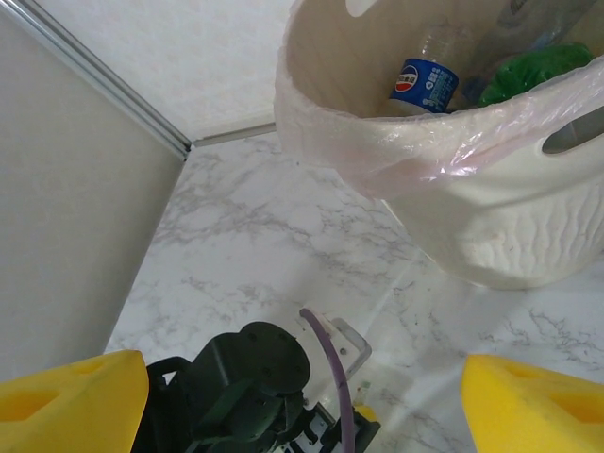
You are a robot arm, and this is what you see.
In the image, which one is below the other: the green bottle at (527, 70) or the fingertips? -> the fingertips
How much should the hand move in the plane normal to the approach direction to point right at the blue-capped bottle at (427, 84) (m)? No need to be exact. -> 0.11 m to the right and 0.05 m up
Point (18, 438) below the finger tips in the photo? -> yes
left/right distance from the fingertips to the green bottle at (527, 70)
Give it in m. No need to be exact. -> 0.16 m to the right
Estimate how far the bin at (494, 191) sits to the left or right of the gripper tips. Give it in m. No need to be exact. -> 0.12 m to the right
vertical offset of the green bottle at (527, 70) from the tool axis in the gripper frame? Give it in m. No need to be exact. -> 0.07 m up
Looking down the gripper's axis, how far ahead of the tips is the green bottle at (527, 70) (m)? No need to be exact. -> 0.22 m
